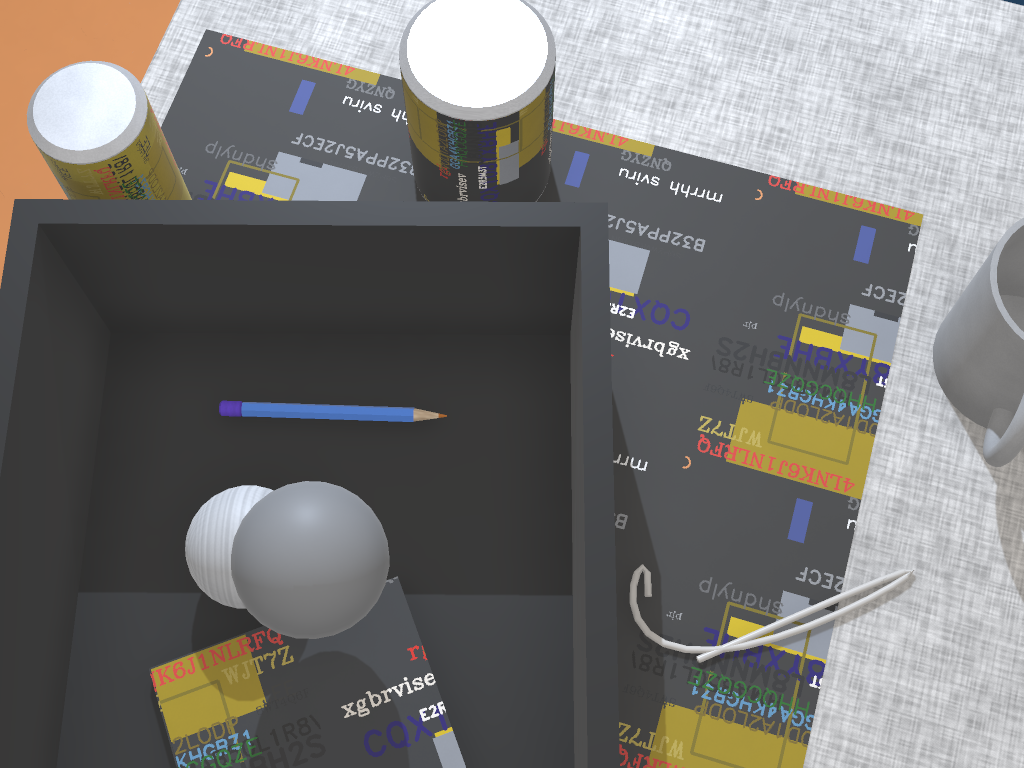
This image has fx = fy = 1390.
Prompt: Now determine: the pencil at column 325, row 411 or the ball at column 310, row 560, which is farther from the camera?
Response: the pencil

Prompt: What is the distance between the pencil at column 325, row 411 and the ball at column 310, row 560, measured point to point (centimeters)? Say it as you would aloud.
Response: fourteen centimetres

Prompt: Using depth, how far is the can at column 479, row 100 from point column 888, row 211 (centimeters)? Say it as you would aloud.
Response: twenty-four centimetres

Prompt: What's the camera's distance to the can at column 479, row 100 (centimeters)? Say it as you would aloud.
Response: sixty-four centimetres

